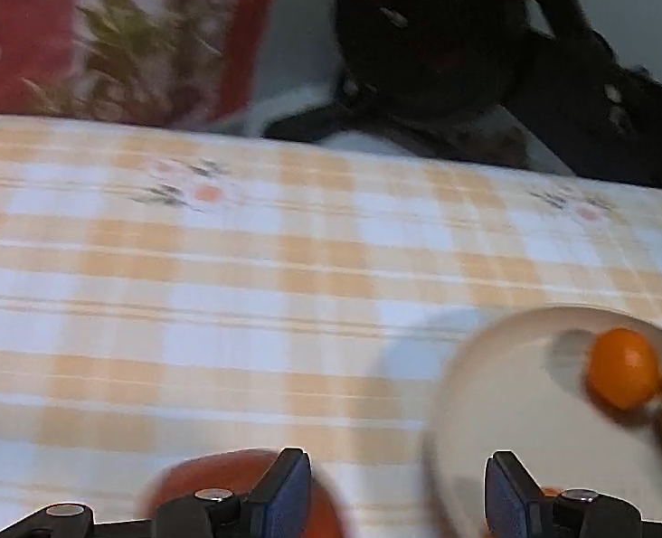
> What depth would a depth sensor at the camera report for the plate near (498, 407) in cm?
29.2
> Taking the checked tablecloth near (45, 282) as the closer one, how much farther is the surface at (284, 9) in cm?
115.4
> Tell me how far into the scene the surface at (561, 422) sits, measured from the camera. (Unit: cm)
29.5
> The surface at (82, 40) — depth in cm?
72.2
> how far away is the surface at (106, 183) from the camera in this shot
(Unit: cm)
39.0
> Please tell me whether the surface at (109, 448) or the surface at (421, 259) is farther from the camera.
surface at (421, 259)
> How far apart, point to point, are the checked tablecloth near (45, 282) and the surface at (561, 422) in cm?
25.7
